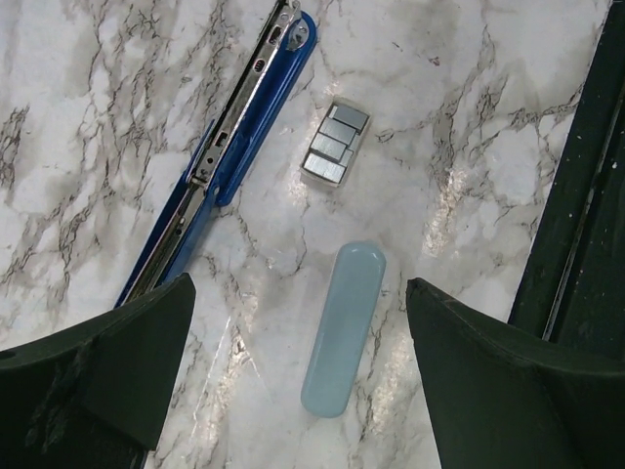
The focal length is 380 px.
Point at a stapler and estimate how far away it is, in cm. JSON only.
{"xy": [230, 142], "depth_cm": 24.4}
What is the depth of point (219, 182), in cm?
25.1
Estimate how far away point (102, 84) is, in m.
0.28
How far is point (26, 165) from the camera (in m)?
0.27
